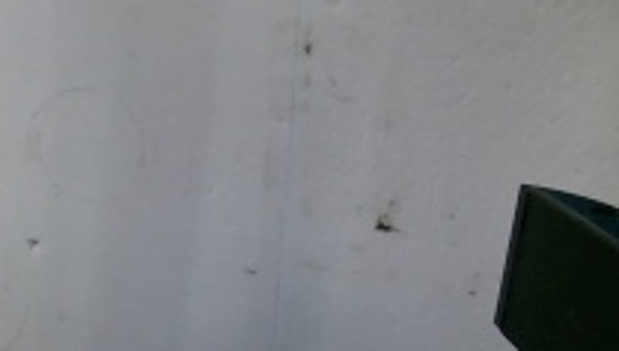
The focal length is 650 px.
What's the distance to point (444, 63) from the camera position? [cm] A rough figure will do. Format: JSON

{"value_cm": 26}

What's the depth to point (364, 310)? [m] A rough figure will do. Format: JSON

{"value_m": 0.27}

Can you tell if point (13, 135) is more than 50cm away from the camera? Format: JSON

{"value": false}

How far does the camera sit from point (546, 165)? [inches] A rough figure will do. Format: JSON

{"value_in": 10}

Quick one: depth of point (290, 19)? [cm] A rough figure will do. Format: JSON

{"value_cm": 26}

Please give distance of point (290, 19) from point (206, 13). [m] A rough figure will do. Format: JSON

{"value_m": 0.03}

